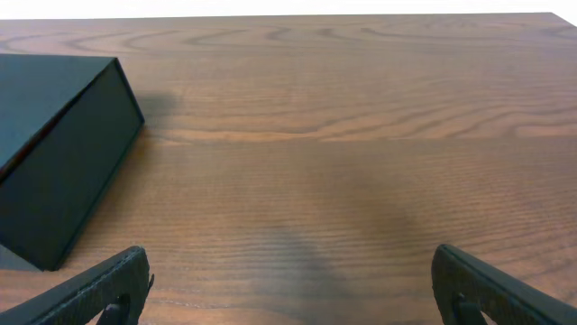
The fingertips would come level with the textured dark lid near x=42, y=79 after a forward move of 0.18 metres.
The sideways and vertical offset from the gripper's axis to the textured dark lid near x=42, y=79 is 0.21 metres left and 0.03 metres up.
